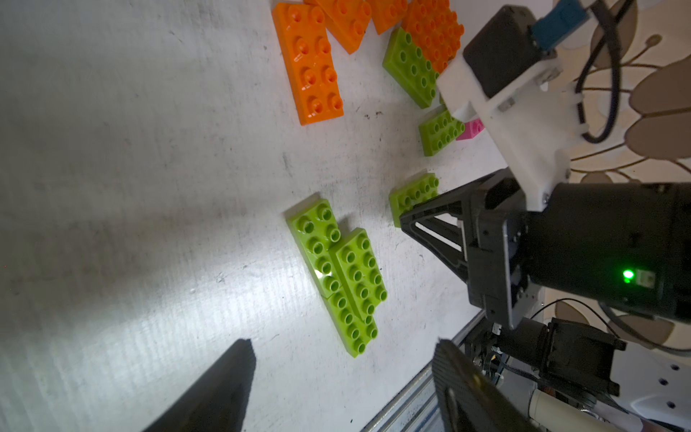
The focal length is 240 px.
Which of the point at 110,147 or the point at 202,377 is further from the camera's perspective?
the point at 110,147

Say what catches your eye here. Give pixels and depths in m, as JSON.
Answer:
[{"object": "table", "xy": [131, 168], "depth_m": 0.113}, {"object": "stacked green bricks", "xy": [336, 269], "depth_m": 0.179}]

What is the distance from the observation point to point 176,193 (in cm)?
12.5

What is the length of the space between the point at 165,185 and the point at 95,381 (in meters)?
0.092

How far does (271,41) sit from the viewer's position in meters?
0.146

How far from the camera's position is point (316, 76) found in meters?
0.151

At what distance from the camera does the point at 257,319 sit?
15.8cm

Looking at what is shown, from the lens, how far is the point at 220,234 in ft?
0.458

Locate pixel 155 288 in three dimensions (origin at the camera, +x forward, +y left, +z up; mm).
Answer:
(123, 96, -35)

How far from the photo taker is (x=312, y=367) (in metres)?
0.189

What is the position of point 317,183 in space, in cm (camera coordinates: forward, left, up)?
(17.6, 1.9, 2.1)

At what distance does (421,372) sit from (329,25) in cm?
33.8

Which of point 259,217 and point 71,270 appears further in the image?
point 259,217

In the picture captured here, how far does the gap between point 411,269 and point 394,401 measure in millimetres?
134

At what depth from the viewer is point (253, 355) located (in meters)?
0.096

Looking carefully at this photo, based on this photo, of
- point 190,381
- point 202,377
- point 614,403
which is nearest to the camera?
point 202,377

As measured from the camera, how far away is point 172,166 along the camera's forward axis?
0.123m

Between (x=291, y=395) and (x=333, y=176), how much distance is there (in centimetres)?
15.6
